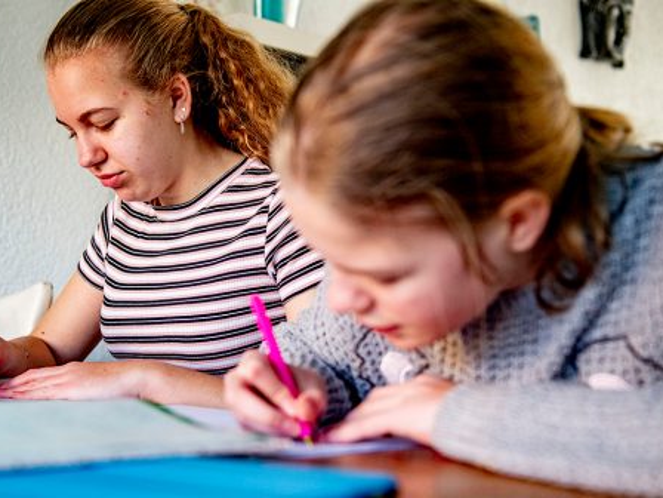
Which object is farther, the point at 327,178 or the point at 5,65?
the point at 5,65

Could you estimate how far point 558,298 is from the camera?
0.66 meters

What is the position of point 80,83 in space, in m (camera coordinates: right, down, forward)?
(-0.37, -0.24, 1.14)

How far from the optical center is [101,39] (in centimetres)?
117

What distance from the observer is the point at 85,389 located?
0.85 meters

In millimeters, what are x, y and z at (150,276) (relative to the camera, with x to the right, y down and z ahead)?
(-290, 44, 1251)

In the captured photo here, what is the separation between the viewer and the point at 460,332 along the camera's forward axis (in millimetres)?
715

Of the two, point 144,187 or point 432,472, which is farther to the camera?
point 144,187

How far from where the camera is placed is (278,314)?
118 cm

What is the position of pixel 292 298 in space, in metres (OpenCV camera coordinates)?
(-0.05, 0.07, 1.08)

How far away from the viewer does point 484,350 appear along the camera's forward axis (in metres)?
0.70

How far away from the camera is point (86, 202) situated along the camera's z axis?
1923 mm

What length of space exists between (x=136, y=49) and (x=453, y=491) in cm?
91

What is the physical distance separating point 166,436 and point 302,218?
0.62ft

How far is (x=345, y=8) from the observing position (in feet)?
7.95

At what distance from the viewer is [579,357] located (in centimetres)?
67

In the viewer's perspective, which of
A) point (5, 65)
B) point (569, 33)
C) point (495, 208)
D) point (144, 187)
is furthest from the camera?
point (569, 33)

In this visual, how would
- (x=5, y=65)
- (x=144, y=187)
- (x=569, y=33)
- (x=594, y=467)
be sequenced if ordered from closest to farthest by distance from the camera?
(x=594, y=467), (x=144, y=187), (x=5, y=65), (x=569, y=33)

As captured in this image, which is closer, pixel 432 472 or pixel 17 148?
pixel 432 472

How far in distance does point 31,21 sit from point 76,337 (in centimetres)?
86

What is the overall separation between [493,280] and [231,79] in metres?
0.79

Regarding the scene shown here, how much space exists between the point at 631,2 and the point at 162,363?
2.94 meters

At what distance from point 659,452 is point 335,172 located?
0.27 meters
